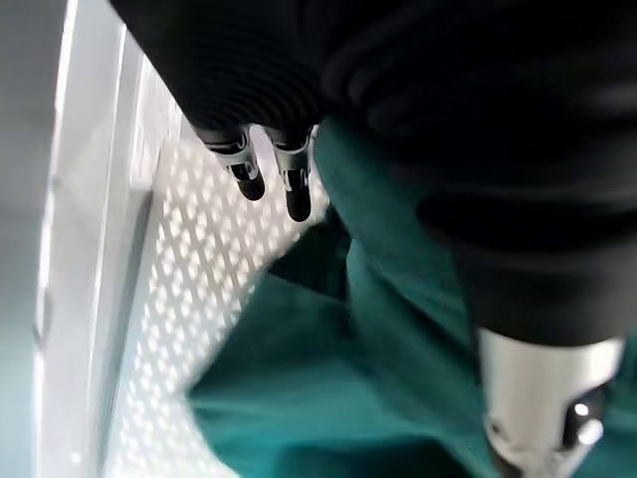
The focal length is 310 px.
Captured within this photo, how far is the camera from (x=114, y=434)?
0.27 metres

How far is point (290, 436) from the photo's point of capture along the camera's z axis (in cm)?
17.4

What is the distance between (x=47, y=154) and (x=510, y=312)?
19.0cm

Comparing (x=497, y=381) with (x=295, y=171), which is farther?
(x=295, y=171)

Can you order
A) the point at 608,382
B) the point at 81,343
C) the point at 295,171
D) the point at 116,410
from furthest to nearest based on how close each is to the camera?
the point at 116,410 > the point at 81,343 > the point at 295,171 > the point at 608,382

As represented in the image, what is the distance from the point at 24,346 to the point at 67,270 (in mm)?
42

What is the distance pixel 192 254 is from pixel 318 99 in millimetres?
209

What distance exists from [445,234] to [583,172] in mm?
27

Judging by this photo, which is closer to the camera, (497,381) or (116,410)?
(497,381)

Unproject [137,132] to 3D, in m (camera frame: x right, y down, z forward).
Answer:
(-0.129, -0.085, 0.215)

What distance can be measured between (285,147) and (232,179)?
0.15 meters

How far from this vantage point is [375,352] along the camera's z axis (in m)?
0.15

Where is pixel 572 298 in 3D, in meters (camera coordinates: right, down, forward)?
(0.049, 0.008, 0.063)

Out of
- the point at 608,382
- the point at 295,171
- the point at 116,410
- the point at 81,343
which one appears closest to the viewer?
the point at 608,382

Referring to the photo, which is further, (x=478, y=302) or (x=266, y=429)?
(x=266, y=429)

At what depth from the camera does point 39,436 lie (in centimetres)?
17.1

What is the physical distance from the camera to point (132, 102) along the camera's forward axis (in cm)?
20.0

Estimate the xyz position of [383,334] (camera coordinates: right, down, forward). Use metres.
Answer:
(0.026, 0.034, 0.138)

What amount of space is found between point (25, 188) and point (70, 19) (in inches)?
3.00

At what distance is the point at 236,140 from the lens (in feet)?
0.38

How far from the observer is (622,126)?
4.8 centimetres

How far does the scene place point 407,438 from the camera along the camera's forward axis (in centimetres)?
16.1

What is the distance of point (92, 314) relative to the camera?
199 millimetres
